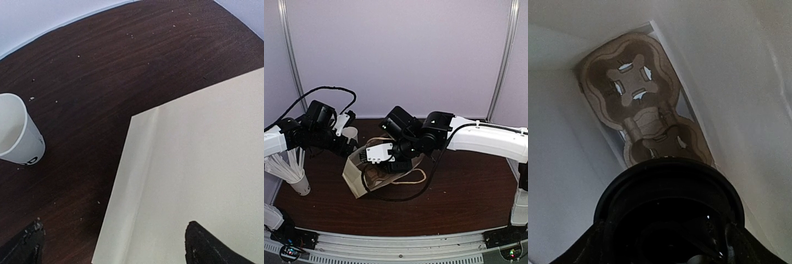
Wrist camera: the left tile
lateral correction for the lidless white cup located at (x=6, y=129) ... Left.
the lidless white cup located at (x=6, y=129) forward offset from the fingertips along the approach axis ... 7in.
